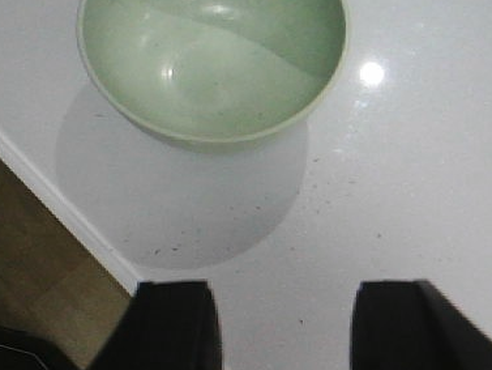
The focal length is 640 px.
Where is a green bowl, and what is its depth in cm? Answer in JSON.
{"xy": [213, 20], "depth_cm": 36.9}
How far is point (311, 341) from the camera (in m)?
0.319
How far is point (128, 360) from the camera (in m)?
0.092
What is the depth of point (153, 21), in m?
0.355
